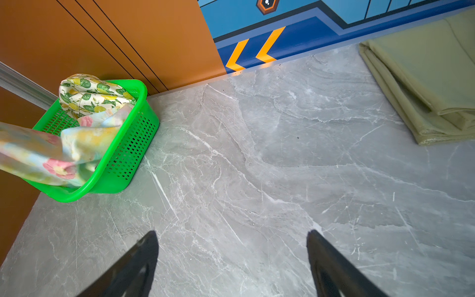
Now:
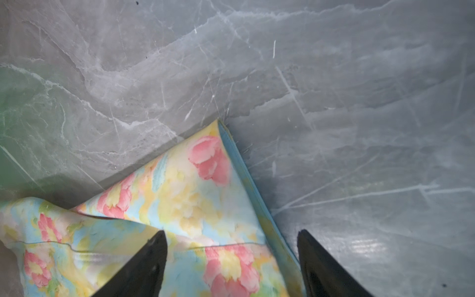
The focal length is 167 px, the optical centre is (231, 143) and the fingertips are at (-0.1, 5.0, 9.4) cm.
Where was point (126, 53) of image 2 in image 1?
[283, 158]
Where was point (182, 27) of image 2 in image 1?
[328, 161]
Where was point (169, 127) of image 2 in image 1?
[308, 213]
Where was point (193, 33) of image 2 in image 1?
[335, 166]
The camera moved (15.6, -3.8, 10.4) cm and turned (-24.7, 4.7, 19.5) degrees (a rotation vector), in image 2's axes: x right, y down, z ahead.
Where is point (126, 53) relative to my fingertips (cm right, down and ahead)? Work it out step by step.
In image 1: (283, 158)
Lens distortion: small
Without the rotation = (283, 158) rotated by (24.7, -4.7, -19.5) degrees = (261, 68)
Shift in x = 261 - 126 = 135 px
Pixels from centre = 261 - 231 = 30 px
Depth = (focal length * move right - pixels from centre * move ahead) / shift = (167 * 15.6 - 30 * 10.4) / 135 = (2605.2 - 312) / 135 = 2293.2 / 135 = 17.0 cm
Right of the camera ≈ -10.8 cm
Down from the camera ≈ -8.7 cm
Offset = (right, down, depth) - fingertips = (-10.8, -8.7, 17.0) - (-0.1, 5.0, 9.4) = (-10.7, -13.7, 7.6) cm
Between the fingers? no
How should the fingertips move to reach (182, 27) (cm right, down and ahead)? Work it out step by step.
In image 1: (328, 161)
Lens distortion: small
Without the rotation = (328, 161) rotated by (24.7, -4.7, -19.5) degrees = (306, 55)
Shift in x = 306 - 182 = 124 px
Pixels from centre = 306 - 231 = 75 px
Depth = (focal length * move right - pixels from centre * move ahead) / shift = (167 * 15.6 - 75 * 10.4) / 124 = (2605.2 - 780) / 124 = 1825.2 / 124 = 14.7 cm
Right of the camera ≈ -4.4 cm
Down from the camera ≈ -9.6 cm
Offset = (right, down, depth) - fingertips = (-4.4, -9.6, 14.7) - (-0.1, 5.0, 9.4) = (-4.3, -14.6, 5.3) cm
Between the fingers? no
